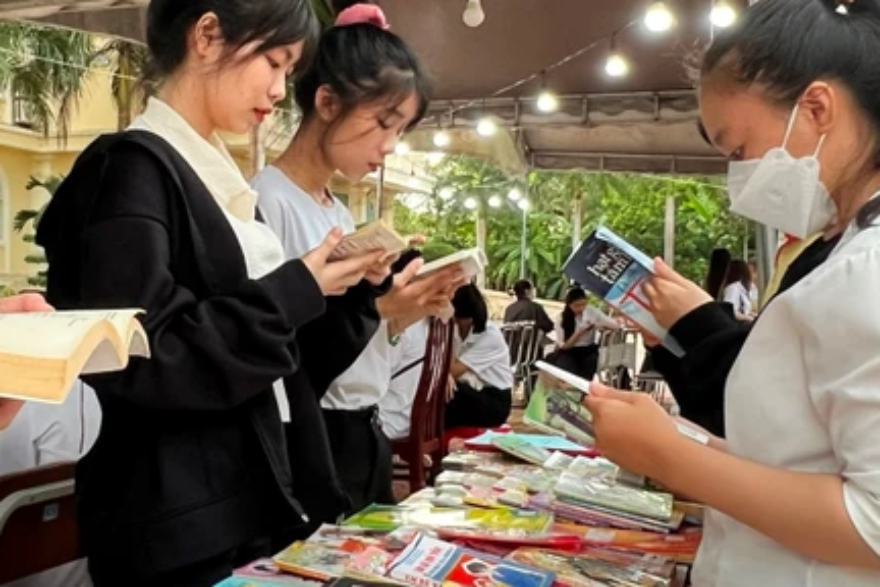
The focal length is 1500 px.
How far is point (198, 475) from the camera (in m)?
1.549
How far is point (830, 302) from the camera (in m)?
1.111
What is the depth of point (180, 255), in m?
1.560
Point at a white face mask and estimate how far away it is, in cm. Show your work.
Pixel: (783, 190)
Edge pixels: (730, 166), (834, 215)
Apparent size = sqrt((834 - 730)^2 + (215 - 166)^2) = 115 px
Actual size: about 10.1 cm
Distance = focal length * actual size / apparent size = 1500 * 10.1 / 115 = 131.7 cm
